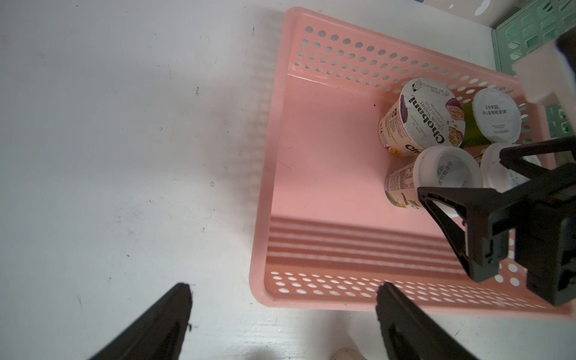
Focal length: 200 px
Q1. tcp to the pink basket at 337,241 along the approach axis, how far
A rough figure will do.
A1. Roughly 12 cm ahead of the tips.

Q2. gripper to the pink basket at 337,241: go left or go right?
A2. The answer is right.

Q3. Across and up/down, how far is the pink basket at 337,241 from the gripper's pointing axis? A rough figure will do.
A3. It's 6 cm right and 9 cm down in the gripper's frame.

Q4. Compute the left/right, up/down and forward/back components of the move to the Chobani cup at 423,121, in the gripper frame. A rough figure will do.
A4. Measured from the fingertips in gripper coordinates, the Chobani cup at 423,121 lies 16 cm right, 3 cm up and 18 cm forward.

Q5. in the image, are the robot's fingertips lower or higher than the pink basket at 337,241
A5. The robot's fingertips are lower in the image.

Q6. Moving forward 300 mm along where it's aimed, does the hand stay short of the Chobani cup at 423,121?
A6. no

